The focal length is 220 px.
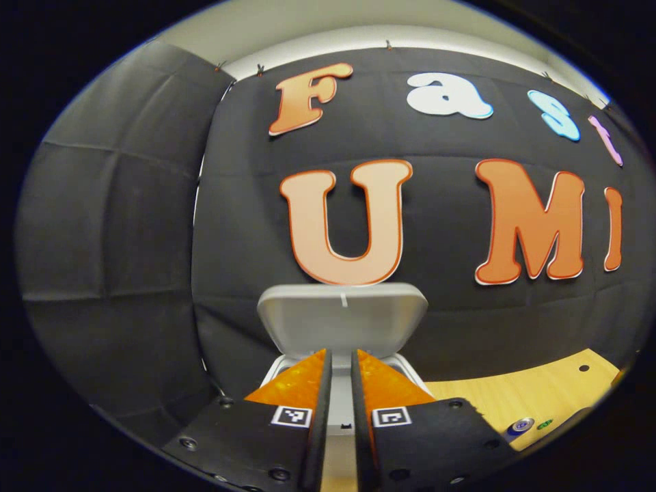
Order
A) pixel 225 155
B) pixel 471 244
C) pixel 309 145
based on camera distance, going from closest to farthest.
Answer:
1. pixel 471 244
2. pixel 309 145
3. pixel 225 155

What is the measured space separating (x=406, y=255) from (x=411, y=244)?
3.1 cm

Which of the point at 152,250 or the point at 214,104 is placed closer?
the point at 152,250

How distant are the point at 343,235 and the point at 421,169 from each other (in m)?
0.266

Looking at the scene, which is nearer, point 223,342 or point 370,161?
point 370,161

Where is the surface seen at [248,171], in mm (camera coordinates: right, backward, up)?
(-260, -637, 273)

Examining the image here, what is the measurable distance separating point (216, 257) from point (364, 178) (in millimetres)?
495

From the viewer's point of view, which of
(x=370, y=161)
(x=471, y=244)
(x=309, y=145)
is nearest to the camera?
(x=471, y=244)

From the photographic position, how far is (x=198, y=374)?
1.771 feet

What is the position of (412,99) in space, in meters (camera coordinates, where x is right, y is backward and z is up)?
(0.230, -0.453, 0.475)

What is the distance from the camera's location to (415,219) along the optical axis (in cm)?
46.0

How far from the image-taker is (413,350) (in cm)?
50.7

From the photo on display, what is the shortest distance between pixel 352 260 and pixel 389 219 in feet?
0.477

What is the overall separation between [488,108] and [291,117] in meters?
0.611

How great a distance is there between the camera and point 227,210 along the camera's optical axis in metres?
0.617

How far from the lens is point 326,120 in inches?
21.60

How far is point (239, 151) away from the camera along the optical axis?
64.2 centimetres

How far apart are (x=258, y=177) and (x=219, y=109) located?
48.1 cm

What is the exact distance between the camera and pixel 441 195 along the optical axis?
431mm

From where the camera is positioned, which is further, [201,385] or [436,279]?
[201,385]

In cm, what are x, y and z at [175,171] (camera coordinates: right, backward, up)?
(-50.0, -54.9, 27.4)

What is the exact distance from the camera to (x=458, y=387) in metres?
0.482

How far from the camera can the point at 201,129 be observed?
2.021 feet
